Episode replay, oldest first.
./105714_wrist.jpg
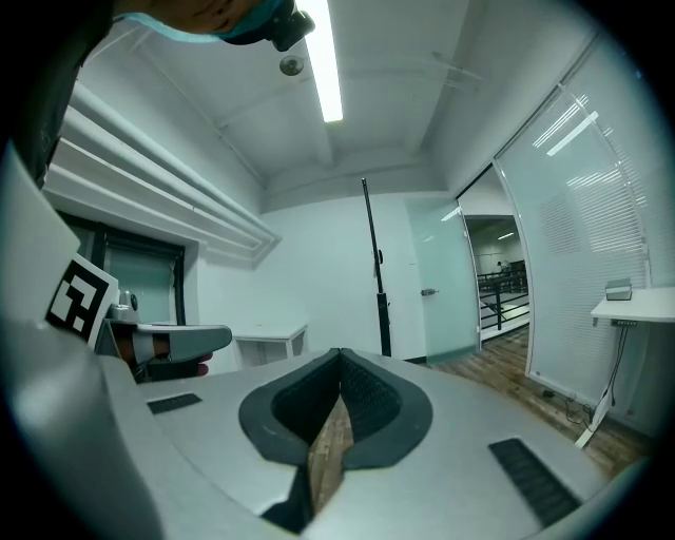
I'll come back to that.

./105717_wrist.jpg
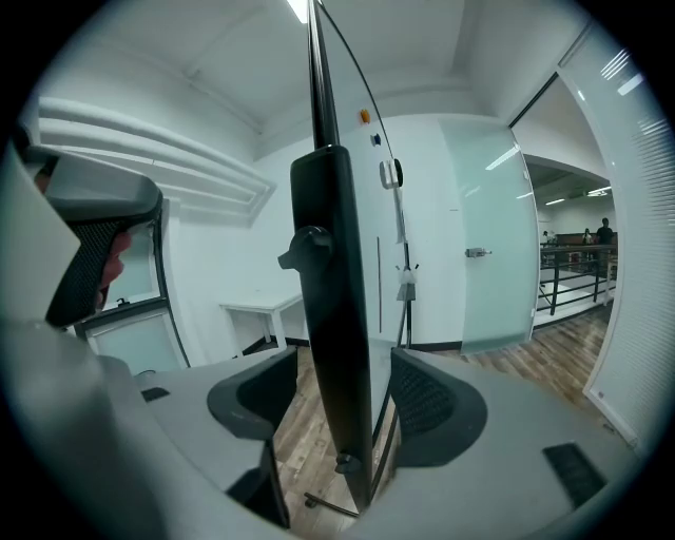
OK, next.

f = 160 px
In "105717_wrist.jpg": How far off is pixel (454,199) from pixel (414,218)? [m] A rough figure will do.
0.4 metres
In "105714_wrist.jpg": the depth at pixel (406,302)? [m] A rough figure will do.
2.0 metres
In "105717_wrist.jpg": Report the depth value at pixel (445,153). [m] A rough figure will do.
1.1 metres
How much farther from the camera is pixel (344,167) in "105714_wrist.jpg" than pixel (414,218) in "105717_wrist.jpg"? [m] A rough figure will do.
1.1 metres
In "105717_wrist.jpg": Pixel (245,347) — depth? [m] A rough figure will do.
1.7 metres
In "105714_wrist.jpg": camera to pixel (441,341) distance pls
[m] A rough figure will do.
1.9 metres
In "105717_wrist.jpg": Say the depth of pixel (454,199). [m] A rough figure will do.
1.2 metres
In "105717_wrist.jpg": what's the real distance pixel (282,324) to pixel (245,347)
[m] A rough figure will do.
0.6 metres
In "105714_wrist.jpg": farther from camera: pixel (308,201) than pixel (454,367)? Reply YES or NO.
YES
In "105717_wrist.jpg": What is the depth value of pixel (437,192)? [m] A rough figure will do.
1.2 metres
